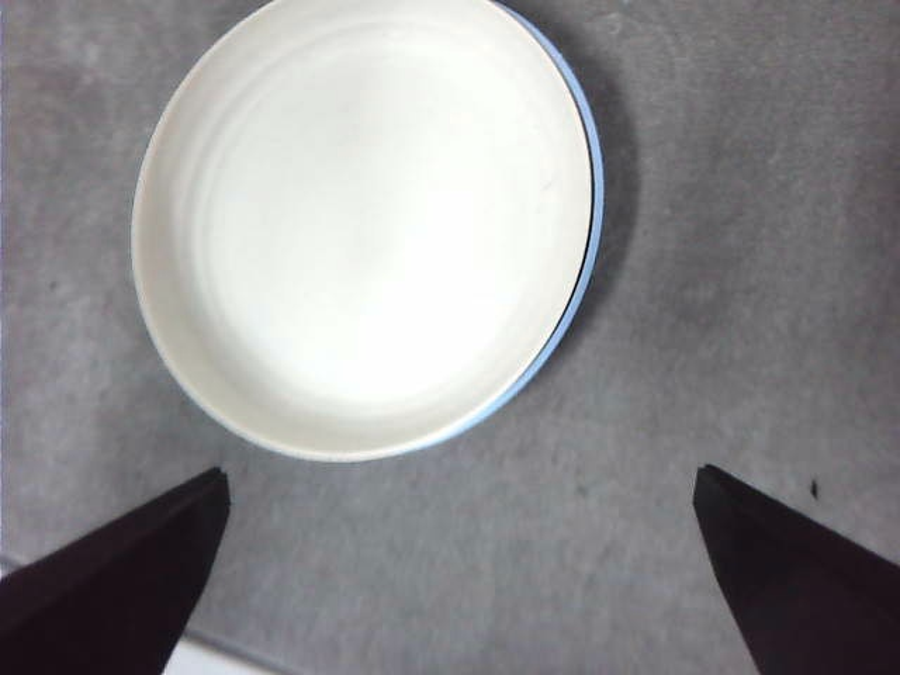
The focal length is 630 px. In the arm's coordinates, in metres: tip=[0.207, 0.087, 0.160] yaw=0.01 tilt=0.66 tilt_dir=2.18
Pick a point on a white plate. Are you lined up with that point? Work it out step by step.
White plate: pixel (363, 242)
Spot straight below the gripper: (606, 464)
Offset right in the picture ≈ -0.106 m
Offset up in the picture ≈ 0.099 m
Picture right, in the arm's axes = (cos(yaw), sin(yaw)) = (cos(0.01), sin(0.01)) = (1.000, 0.010)
Picture up, in the arm's axes = (-sin(yaw), cos(yaw)) = (-0.010, 1.000)
Move = offset right × picture right + offset up × picture up = -0.106 × (1.000, 0.010) + 0.099 × (-0.010, 1.000) = (-0.107, 0.098) m
Goal = tip + move = (0.207, 0.087) + (-0.107, 0.098) = (0.100, 0.185) m
Length of the move = √((-0.107)² + 0.098²) = 0.145 m
Lined up (within 0.02 m)? 0.145 ≥ 0.02, so no
